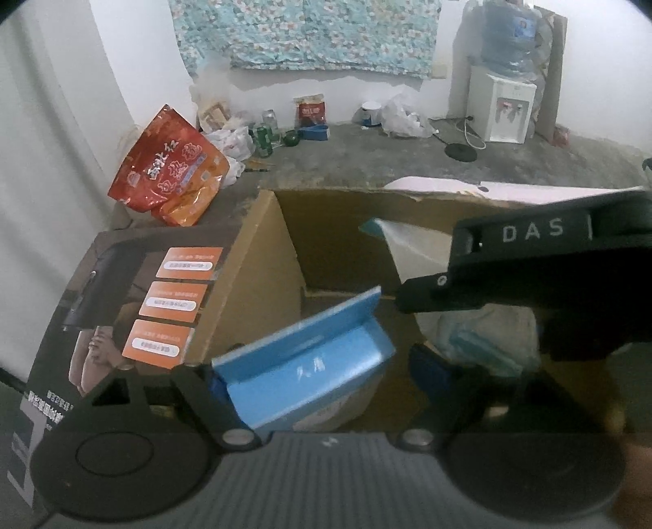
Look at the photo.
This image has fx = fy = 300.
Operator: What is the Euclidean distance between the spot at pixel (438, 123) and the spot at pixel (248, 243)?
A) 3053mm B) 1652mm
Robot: B
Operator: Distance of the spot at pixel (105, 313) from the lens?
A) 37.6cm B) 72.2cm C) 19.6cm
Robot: A
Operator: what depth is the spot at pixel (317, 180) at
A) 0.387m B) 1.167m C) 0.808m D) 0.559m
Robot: B
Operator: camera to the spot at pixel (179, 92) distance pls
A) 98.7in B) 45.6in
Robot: B
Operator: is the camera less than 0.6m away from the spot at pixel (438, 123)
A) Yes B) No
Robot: B
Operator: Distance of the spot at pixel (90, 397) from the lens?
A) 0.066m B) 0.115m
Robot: A
